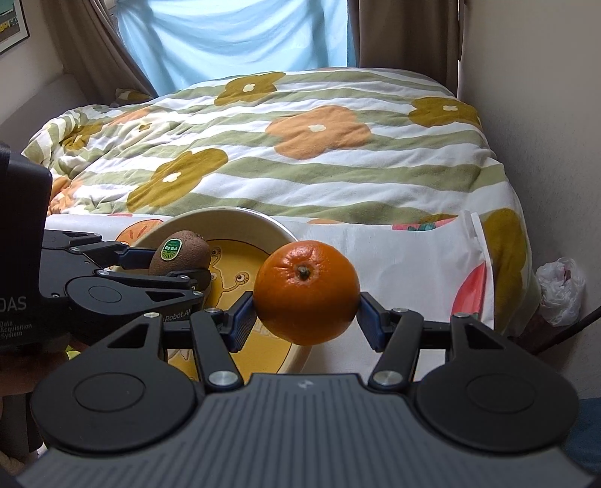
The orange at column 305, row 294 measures 4.8 centimetres across.
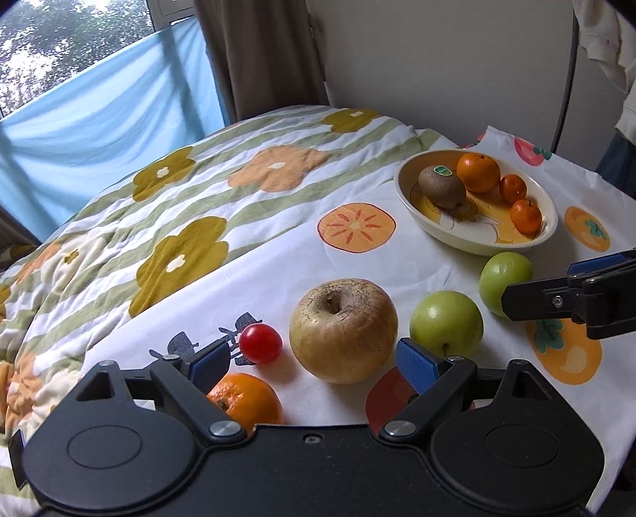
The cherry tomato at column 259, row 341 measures 3.2 centimetres across.
